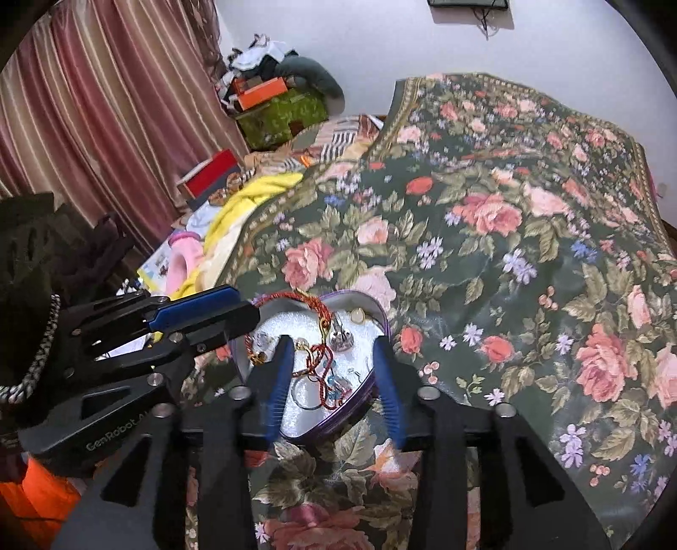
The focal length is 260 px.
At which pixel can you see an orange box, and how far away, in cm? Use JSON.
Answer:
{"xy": [262, 93], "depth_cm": 116.2}

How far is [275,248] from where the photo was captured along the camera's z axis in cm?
25.9

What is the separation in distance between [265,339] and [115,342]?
9.9cm

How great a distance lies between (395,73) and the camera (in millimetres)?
1113

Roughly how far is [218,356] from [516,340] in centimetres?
23.0

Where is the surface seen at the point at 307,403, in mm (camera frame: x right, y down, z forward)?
(-13, 70, 137)

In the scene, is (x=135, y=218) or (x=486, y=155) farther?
(x=135, y=218)

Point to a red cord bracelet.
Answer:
(313, 308)

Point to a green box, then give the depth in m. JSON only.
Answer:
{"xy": [281, 112], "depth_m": 1.264}

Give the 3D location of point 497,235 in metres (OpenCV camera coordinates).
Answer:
(0.129, -0.034, 0.170)

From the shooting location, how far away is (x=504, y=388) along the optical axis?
0.128 meters

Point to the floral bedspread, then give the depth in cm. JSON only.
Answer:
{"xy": [486, 262], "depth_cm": 16.5}

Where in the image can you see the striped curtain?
(105, 105)

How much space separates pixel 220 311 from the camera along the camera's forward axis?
127 millimetres

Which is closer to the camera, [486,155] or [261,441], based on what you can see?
[261,441]

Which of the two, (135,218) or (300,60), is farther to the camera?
(135,218)

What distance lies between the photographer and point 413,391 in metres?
0.082

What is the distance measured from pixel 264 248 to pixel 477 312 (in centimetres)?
21.1

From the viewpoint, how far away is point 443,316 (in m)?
0.171

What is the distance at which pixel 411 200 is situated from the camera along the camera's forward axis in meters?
0.235

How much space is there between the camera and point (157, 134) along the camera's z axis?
1205mm

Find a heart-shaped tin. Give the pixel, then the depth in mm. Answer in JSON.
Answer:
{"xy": [378, 315], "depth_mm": 159}

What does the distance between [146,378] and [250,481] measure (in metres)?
0.108
